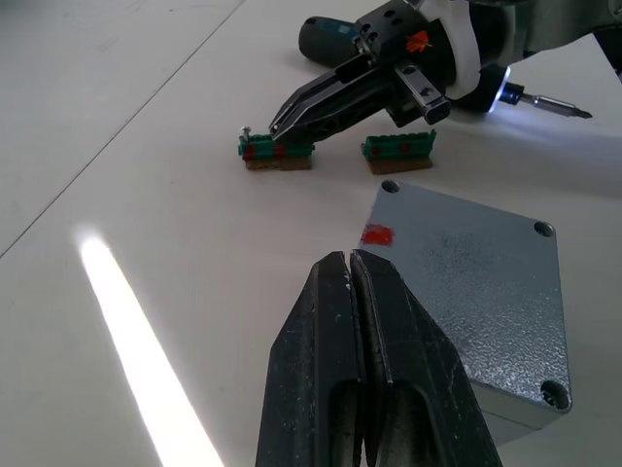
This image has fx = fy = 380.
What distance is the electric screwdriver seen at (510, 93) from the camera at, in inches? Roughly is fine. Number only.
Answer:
11
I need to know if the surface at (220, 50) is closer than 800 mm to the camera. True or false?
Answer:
true
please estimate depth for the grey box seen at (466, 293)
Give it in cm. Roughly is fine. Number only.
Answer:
13
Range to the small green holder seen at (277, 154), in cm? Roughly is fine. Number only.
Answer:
23
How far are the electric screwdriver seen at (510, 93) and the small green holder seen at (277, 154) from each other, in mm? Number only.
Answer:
181
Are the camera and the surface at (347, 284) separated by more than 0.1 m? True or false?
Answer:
false
